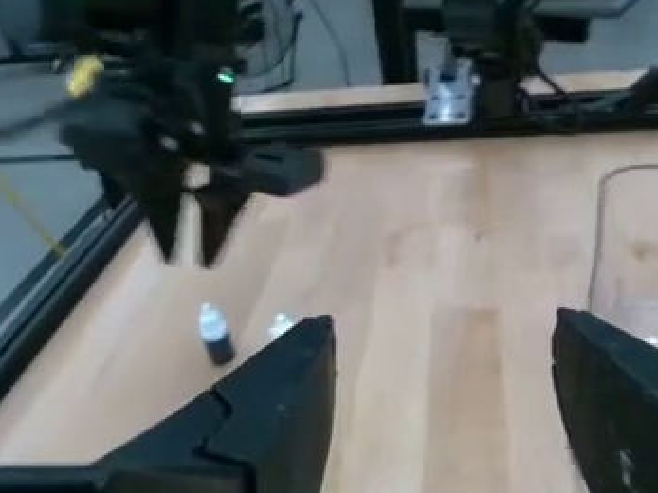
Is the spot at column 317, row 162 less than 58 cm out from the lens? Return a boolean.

True

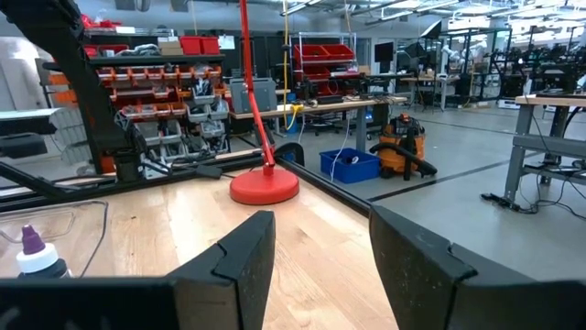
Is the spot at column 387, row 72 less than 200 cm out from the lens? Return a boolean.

False

